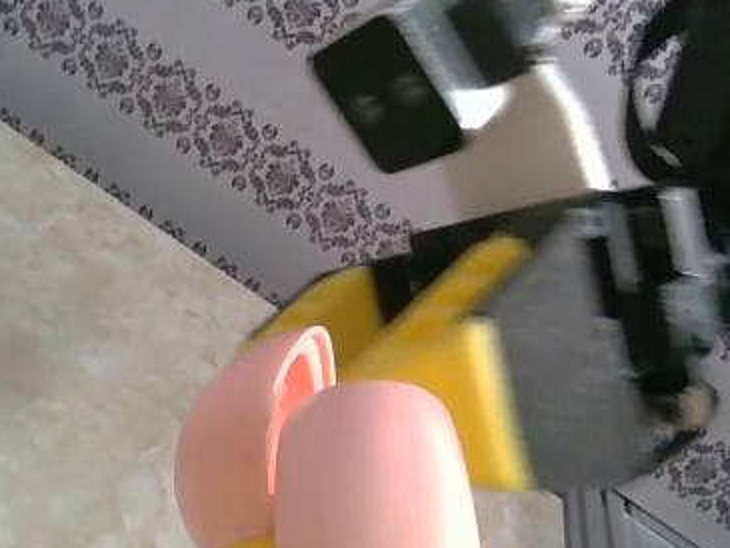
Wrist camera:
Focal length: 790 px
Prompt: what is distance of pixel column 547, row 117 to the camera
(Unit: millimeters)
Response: 206 millimeters

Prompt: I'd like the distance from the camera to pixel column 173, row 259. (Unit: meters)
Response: 0.637 meters

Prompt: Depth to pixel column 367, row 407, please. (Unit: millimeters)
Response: 80 millimeters

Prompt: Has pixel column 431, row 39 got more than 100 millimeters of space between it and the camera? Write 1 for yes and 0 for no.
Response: 1

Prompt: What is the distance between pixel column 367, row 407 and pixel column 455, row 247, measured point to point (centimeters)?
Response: 13.9 centimeters

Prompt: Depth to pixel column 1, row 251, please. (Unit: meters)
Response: 0.529 meters

